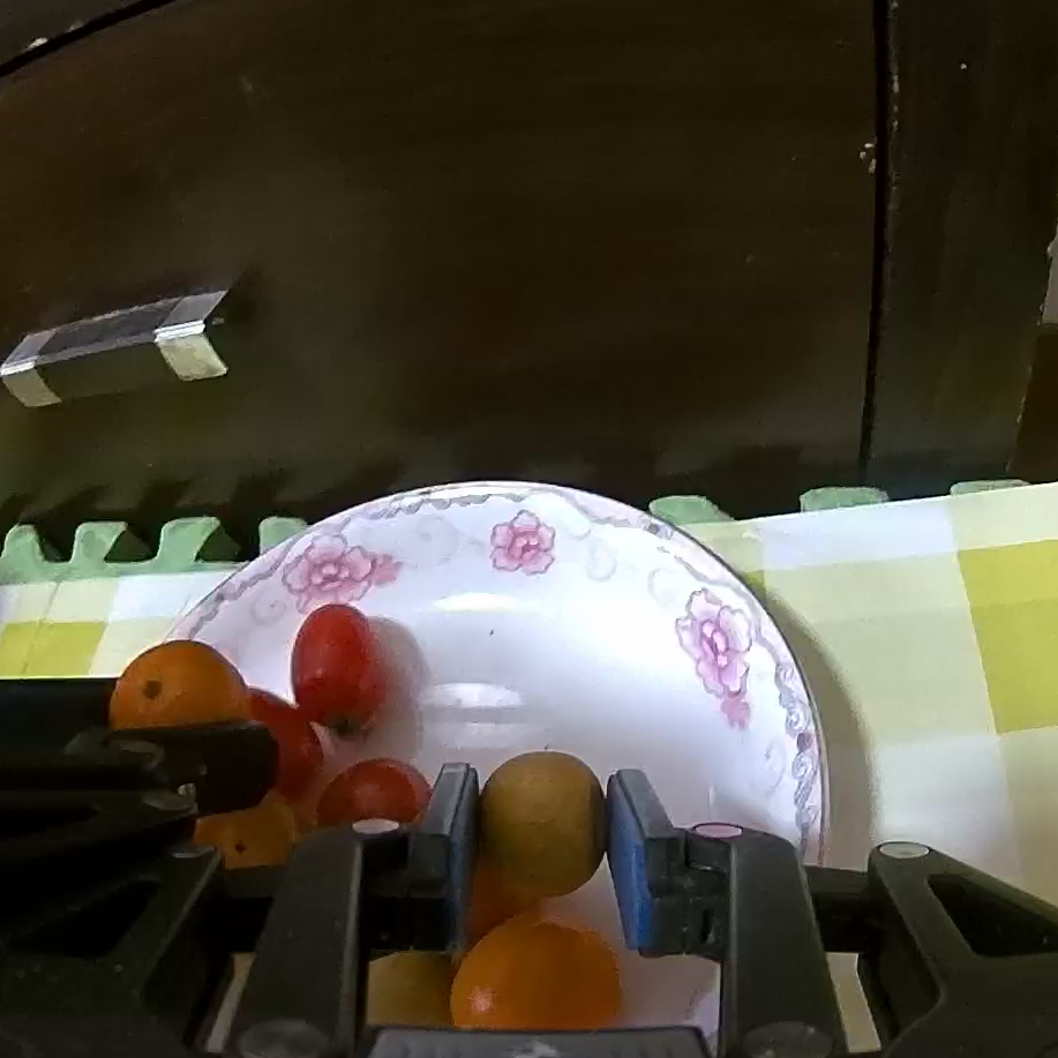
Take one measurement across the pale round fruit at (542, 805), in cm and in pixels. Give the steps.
Actual size ≈ 2.5 cm
Endpoints: (542, 751), (542, 897)
Apparent size = 897 - 751 = 146 px
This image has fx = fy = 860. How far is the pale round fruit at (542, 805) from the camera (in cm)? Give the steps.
Distance = focal length · actual size / apparent size = 860 · 2.5 / 146 = 14.7 cm
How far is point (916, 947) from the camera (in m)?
0.069
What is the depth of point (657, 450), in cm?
25.8
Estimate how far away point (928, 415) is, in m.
0.228
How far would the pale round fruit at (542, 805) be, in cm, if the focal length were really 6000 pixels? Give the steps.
Distance = focal length · actual size / apparent size = 6000 · 2.5 / 146 = 102.7 cm
